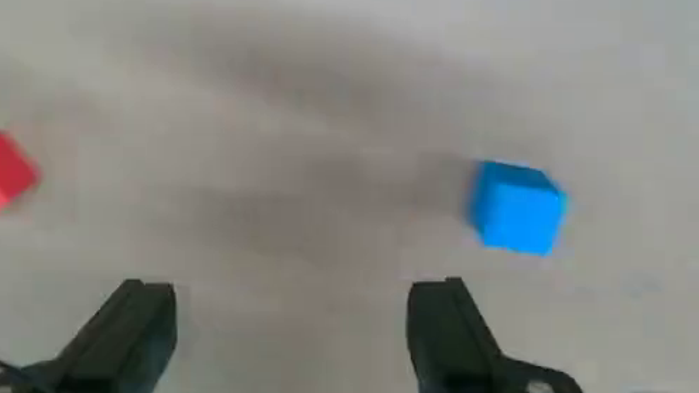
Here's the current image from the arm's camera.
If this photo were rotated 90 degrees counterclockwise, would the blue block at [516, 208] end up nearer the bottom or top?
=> top
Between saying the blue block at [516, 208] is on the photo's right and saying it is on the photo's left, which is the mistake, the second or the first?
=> the second
